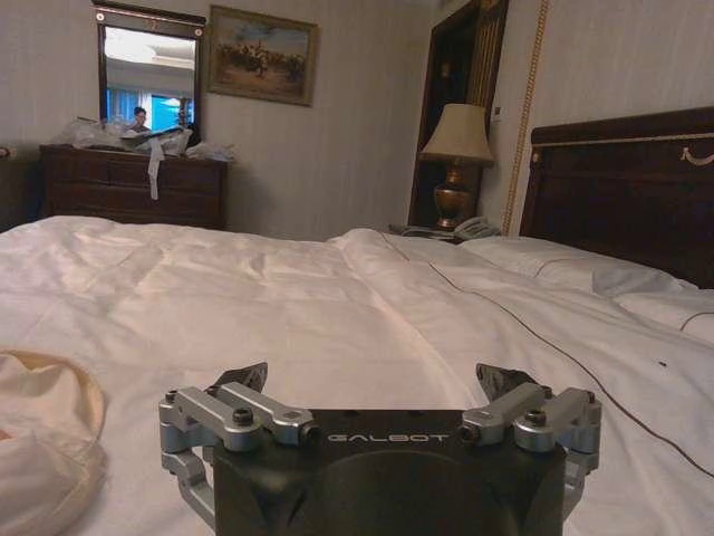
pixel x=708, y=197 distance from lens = 1.33 m
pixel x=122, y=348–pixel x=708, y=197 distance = 1.63 m
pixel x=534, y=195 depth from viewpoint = 2.14 m
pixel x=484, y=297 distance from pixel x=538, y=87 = 1.82 m
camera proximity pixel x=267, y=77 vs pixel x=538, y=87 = pixel x=538, y=87
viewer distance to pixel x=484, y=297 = 0.90 m
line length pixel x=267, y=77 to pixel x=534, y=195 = 2.38 m
